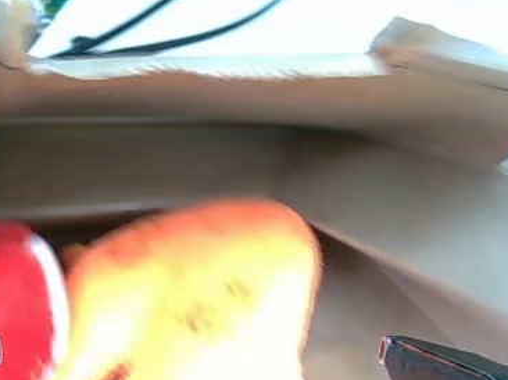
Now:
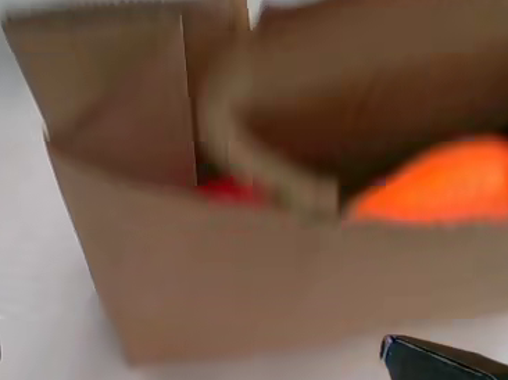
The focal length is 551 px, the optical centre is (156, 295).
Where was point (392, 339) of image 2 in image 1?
on the gripper
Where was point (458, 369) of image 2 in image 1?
on the gripper
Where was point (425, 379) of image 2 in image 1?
on the gripper
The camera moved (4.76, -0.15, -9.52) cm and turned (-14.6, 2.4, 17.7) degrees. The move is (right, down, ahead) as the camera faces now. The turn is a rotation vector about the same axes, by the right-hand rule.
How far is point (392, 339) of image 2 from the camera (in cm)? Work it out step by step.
In image 1: it moves with the camera, so can't triangulate
Depth by eye ≈ 10.5 cm
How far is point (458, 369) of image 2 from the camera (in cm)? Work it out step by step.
In image 1: it moves with the camera, so can't triangulate
Depth by eye ≈ 8.0 cm
